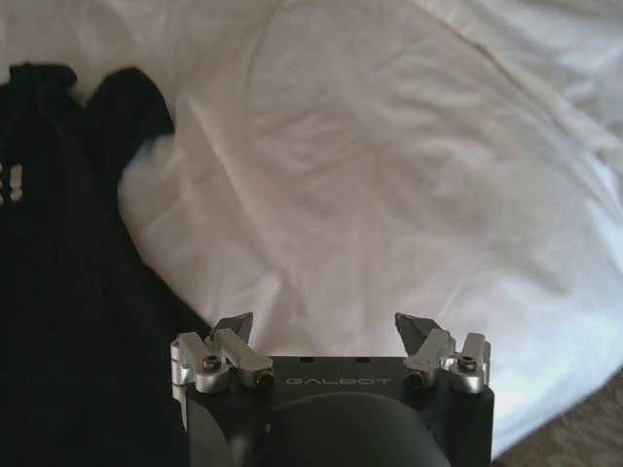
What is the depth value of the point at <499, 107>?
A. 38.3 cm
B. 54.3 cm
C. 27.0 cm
A.
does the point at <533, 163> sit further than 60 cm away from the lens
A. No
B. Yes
A.
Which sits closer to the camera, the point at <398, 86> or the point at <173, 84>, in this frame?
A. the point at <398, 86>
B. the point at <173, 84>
A.
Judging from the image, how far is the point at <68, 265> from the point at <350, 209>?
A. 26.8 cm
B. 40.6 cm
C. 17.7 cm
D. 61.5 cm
A.
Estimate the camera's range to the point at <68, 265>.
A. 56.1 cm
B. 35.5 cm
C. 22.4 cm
B.
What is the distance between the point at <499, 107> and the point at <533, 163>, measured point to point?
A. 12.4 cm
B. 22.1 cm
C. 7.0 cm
C.
